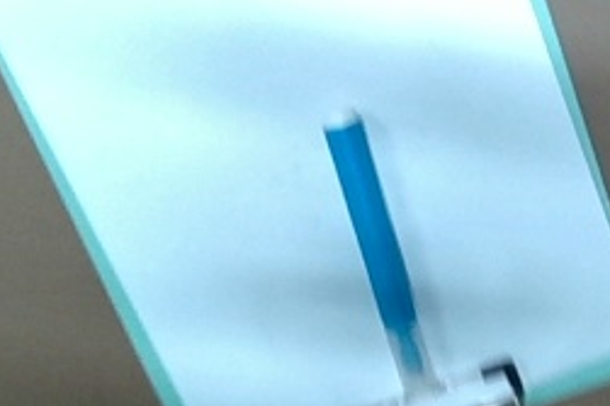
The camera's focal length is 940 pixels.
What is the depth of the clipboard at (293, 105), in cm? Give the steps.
True size ~ 22.1 cm
Opposite edges: (64, 198), (544, 5)
Apparent size = sqrt((544 - 64)**2 + (198 - 5)**2) = 517 px
Depth = focal length * true size / apparent size = 940 * 22.1 / 517 = 40.2 cm
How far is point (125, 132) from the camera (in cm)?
40.0
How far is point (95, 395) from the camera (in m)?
0.44
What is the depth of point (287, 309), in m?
0.42
